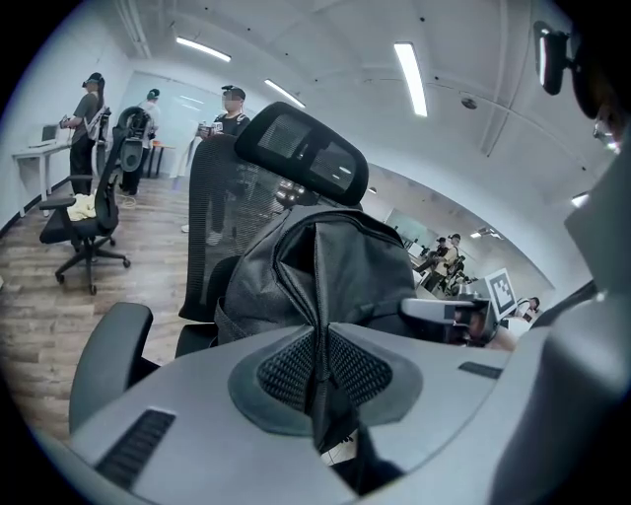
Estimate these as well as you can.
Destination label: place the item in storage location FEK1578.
Give me the depth of the point at (375,229).
Answer: I'd estimate 6.1 inches.
The point at (314,160) vs the point at (424,303), which is nearer the lens?
Answer: I'd say the point at (424,303).
Work out how far the headrest at (301,153) is from the camera's viewpoint.
Answer: The camera is 13.6 inches from the headrest at (301,153).
depth from camera for the point at (424,274)
Answer: Roughly 96.0 inches.
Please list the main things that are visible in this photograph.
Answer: Backpack, office chairs, people, tables, ceiling lights
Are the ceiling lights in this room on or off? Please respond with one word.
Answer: On
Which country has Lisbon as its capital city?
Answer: Lisbon is the capital city of Portugal.
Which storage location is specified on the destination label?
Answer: The specified storage location is FEK1578.
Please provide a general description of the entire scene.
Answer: The photograph shows a bright indoor workspace with white walls and a wood-patterned floor, seen through a wide-angle lens. A dark backpack rests on a black mesh office chair in the foreground. Several people are present in the background, some of them near white tables.
